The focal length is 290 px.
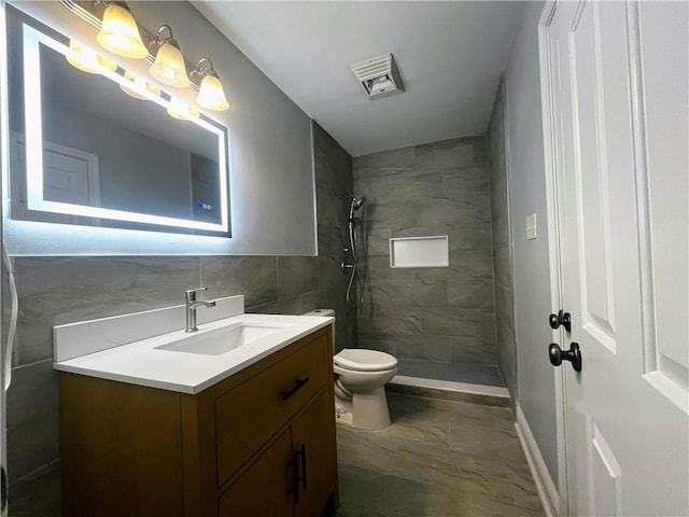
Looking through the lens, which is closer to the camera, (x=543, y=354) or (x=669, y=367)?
(x=669, y=367)

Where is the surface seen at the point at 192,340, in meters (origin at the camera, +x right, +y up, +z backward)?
(-0.57, -0.31, -1.07)

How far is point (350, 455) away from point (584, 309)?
1482 mm

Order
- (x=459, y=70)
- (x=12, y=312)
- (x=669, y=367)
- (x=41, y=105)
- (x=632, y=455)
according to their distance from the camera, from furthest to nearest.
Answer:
(x=459, y=70) → (x=41, y=105) → (x=12, y=312) → (x=632, y=455) → (x=669, y=367)

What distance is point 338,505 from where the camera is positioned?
1295 millimetres

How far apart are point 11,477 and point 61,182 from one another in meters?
0.79

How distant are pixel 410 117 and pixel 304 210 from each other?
119cm

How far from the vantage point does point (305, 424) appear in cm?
105

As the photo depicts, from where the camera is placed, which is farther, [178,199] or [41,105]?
[178,199]

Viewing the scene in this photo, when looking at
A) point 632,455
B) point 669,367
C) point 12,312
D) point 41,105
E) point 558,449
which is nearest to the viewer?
point 669,367

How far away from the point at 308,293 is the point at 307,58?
1.51m

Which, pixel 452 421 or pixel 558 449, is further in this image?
pixel 452 421

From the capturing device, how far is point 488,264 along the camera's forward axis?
8.96ft

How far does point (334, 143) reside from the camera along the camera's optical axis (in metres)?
2.76

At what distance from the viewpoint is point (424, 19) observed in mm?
1414

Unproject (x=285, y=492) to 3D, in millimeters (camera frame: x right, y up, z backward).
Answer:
(-188, -751, -920)

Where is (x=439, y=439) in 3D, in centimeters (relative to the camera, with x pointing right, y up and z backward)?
(58, -111, -176)

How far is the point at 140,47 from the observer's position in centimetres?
101

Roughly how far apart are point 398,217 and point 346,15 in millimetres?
1892

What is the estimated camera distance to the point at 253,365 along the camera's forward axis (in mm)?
806

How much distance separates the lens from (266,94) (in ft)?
6.00

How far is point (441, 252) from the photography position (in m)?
2.97

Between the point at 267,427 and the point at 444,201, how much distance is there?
8.48 feet
